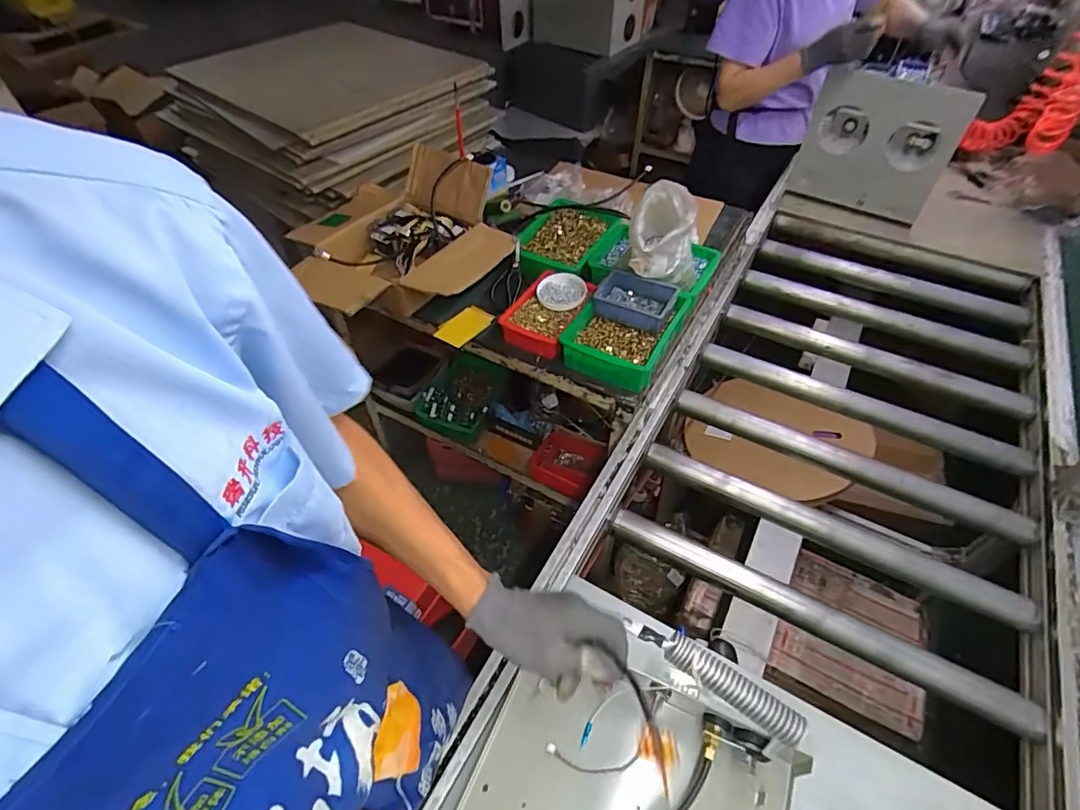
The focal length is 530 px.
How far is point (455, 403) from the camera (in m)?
1.412
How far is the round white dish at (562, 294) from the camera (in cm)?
109.9
